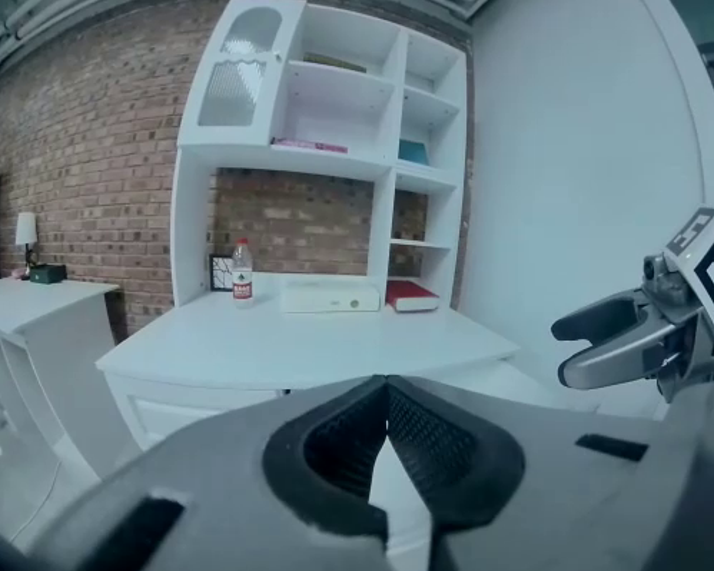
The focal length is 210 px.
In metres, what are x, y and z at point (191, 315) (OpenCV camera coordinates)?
(-0.510, 0.097, 0.591)

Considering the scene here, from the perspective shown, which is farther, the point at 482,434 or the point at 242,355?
the point at 242,355

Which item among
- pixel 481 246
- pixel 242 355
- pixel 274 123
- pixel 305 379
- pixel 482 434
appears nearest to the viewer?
pixel 482 434

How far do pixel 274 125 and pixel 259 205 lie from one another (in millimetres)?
376

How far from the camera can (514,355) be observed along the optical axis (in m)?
0.51

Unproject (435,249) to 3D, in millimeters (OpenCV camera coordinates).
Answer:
(336, -153, 877)

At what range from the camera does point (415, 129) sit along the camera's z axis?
853 mm

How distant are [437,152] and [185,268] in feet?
3.65

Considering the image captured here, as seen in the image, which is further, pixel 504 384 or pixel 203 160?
pixel 203 160

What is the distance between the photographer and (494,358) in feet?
1.61

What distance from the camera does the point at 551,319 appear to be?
65.5 cm

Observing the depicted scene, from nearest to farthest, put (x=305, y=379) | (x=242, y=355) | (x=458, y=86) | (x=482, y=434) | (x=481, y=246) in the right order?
(x=482, y=434), (x=305, y=379), (x=242, y=355), (x=458, y=86), (x=481, y=246)

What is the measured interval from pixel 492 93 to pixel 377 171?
3.038ft

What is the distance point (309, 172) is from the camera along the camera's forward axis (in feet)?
2.71

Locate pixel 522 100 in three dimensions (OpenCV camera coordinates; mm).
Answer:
(766, -879, 637)

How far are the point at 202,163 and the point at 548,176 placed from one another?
1366 mm

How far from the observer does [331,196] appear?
0.93 meters

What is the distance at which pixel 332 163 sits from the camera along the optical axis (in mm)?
689

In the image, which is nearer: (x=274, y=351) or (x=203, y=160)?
(x=274, y=351)

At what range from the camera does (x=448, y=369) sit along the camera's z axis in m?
0.45

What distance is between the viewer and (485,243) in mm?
996

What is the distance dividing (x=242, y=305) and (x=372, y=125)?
2.957 ft

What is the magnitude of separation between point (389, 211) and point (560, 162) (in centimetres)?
73.0
